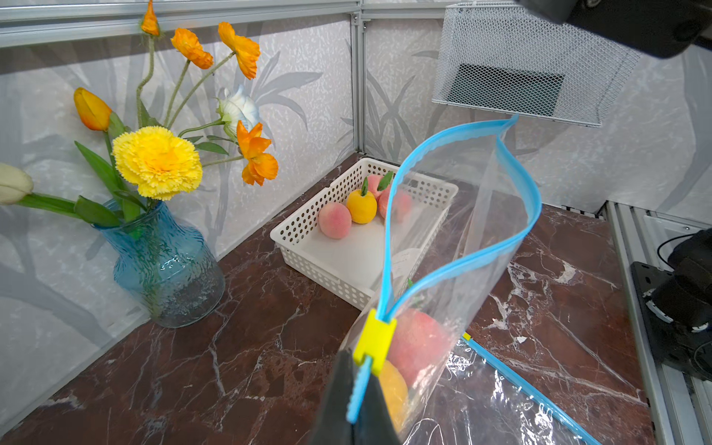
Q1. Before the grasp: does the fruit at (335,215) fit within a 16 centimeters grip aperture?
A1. yes

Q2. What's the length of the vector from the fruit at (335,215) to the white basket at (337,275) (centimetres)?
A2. ~16.5 centimeters

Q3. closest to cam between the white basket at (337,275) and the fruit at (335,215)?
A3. the white basket

